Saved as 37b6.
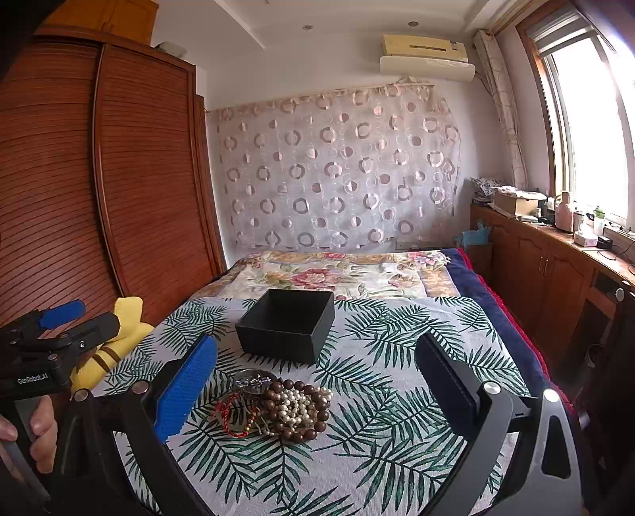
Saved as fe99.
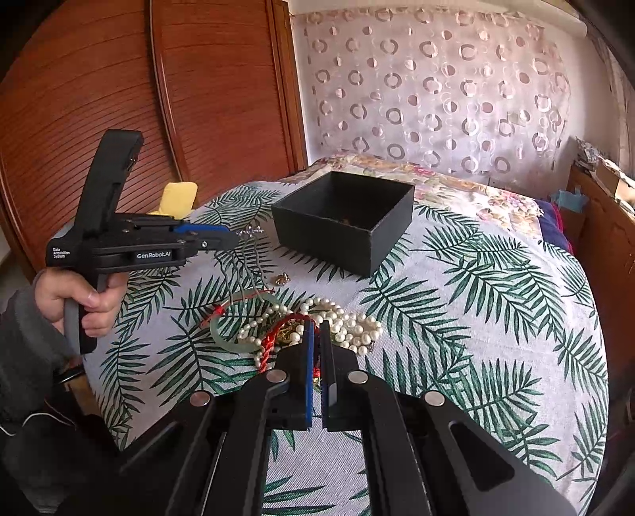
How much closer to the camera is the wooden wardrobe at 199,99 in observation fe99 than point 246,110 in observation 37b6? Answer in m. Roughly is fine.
1.2
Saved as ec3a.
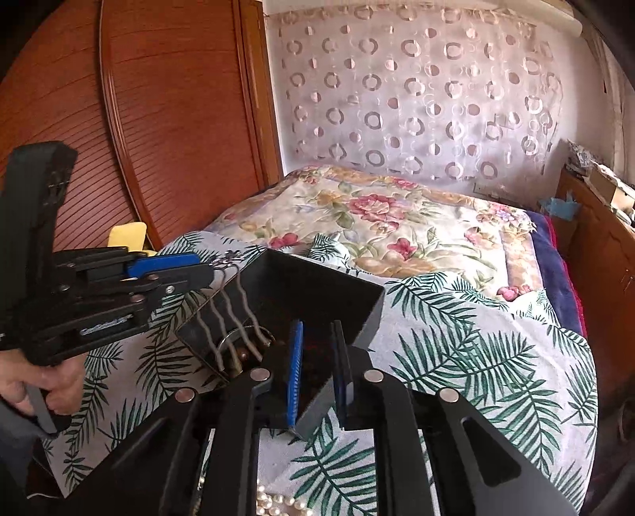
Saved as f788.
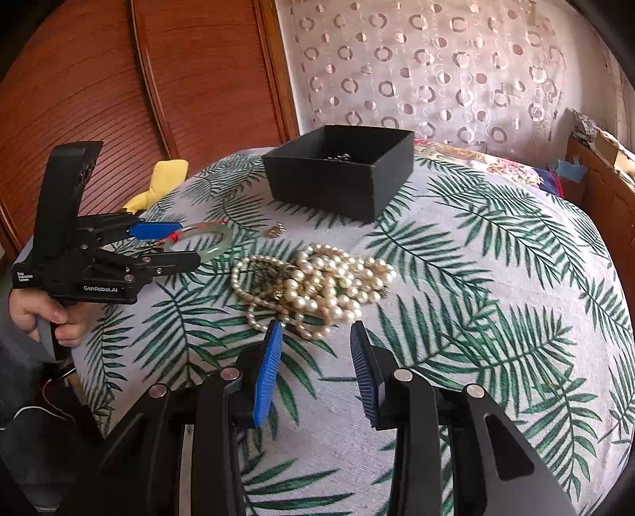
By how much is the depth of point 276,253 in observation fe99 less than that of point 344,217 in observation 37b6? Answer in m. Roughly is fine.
1.9
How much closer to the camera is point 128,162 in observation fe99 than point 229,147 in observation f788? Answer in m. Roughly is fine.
0.9
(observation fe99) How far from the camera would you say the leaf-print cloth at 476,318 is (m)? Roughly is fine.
0.2
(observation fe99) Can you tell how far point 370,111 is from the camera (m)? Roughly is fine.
1.8
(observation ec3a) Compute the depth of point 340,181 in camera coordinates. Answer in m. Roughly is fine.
1.2
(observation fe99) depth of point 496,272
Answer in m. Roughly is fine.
0.2
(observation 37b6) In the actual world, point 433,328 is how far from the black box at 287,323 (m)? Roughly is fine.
0.3
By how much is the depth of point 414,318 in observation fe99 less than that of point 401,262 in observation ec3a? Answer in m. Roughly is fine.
0.5
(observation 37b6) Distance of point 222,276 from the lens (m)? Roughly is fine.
1.4
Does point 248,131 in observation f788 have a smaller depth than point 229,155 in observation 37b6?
yes
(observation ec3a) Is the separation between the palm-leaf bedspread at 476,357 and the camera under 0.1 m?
no
